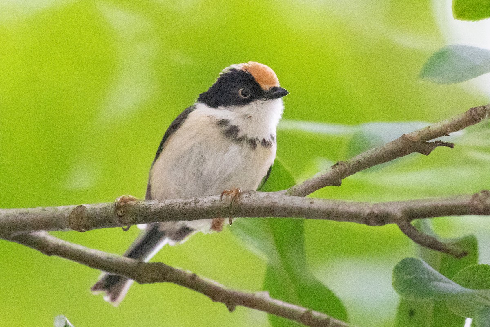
the small bird at pixel (x=209, y=157) width, estimated (inches) = 1.4
camera depth of the small bird at pixel (x=209, y=157) (inches) = 9.0
